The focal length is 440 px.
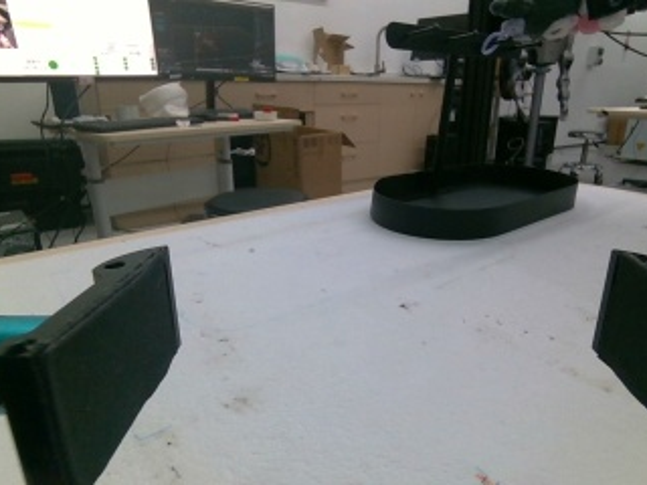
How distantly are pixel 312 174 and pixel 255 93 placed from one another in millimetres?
731

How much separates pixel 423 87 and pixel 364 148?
0.723 m

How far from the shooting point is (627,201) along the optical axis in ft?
1.796

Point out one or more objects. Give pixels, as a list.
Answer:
- tray (474, 207)

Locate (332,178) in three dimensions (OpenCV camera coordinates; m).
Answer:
(0.055, -0.370, 2.558)

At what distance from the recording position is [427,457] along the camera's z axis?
0.558 ft

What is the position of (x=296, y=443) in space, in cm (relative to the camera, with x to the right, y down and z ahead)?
(-1.1, 8.2, 17.8)

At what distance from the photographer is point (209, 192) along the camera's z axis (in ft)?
7.078

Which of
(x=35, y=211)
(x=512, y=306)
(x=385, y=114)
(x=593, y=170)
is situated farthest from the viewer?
(x=593, y=170)

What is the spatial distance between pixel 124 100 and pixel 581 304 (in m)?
2.093

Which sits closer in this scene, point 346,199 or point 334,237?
point 334,237

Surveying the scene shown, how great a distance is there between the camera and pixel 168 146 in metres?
2.067

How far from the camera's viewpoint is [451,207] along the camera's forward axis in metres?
0.519

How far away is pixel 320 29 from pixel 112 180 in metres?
2.125

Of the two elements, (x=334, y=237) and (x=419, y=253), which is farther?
(x=334, y=237)

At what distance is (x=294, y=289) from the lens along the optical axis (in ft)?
1.026

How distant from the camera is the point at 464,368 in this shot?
0.222 m

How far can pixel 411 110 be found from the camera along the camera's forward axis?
348.9 centimetres
